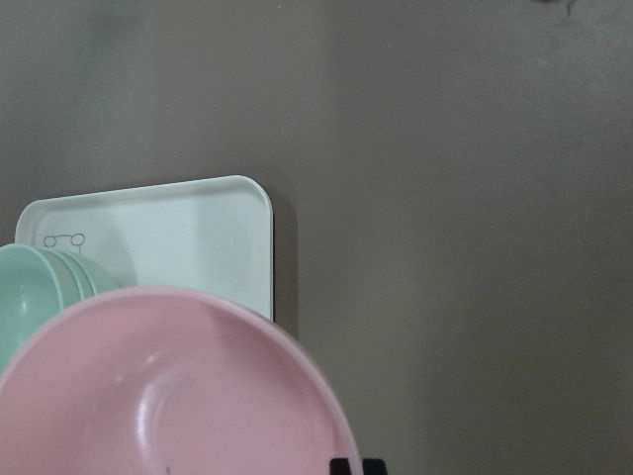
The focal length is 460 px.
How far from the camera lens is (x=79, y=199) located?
45.5 cm

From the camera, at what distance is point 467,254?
0.304 metres

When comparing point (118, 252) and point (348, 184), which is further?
point (118, 252)

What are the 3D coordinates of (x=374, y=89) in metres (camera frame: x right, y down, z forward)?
(0.042, -0.110, 0.342)

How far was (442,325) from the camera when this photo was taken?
0.307 m

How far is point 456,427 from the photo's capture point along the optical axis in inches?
11.69

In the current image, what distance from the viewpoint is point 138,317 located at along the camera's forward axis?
0.592 feet

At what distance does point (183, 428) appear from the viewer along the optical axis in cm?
19.2

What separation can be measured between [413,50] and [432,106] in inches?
1.79

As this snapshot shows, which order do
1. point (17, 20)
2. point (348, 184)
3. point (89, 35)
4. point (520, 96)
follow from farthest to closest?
point (17, 20) → point (89, 35) → point (348, 184) → point (520, 96)

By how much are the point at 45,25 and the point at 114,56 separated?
0.126 metres

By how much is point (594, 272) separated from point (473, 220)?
0.077 m

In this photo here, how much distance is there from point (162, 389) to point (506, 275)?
215 mm

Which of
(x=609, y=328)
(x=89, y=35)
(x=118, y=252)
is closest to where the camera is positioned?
(x=609, y=328)

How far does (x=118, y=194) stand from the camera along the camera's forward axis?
17.05 inches

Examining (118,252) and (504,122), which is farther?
(118,252)

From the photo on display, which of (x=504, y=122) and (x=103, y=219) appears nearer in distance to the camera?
(x=504, y=122)

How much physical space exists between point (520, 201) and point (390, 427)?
175 mm

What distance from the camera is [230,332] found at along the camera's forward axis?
7.37 inches

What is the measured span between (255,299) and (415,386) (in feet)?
0.454

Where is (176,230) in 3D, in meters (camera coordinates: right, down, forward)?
(-0.125, -0.005, 0.405)

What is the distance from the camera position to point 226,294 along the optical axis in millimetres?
378

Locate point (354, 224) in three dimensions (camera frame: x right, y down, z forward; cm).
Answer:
(2.7, -0.9, 33.9)
